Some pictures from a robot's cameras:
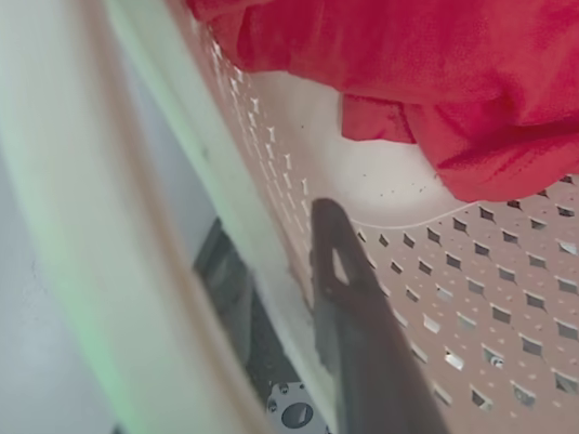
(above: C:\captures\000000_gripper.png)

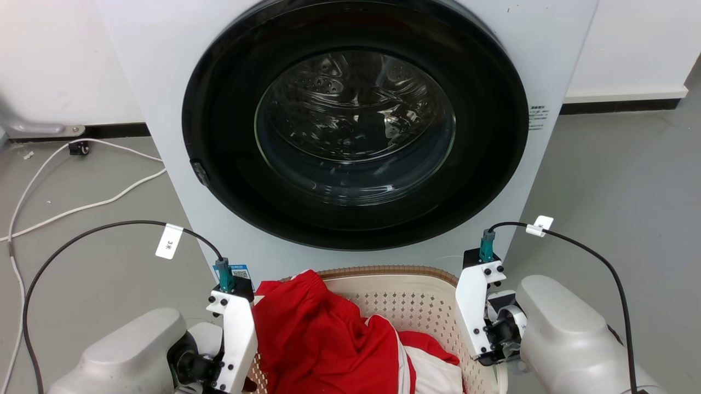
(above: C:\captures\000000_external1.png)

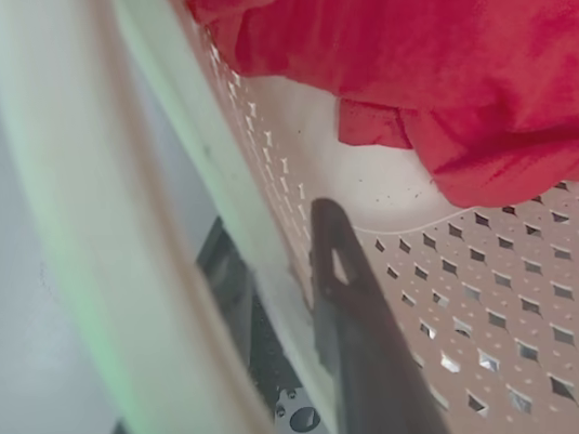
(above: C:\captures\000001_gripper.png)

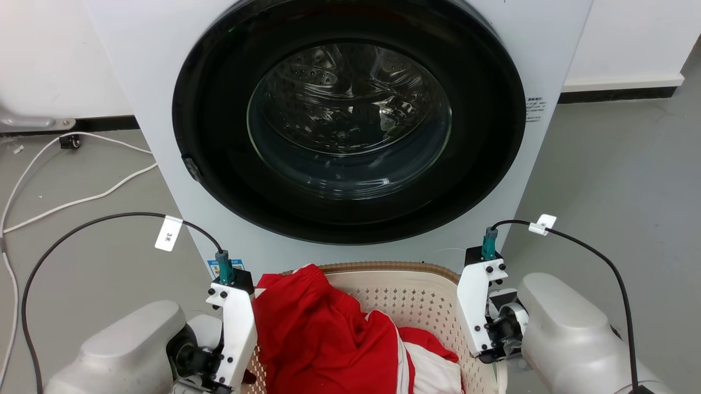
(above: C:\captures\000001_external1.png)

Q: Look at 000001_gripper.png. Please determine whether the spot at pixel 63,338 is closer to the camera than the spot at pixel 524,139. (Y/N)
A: N
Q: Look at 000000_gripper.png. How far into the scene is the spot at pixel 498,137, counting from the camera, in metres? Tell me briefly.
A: The camera is 0.233 m from the spot at pixel 498,137.
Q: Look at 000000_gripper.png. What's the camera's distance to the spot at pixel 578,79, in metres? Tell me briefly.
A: 0.218 m or so.
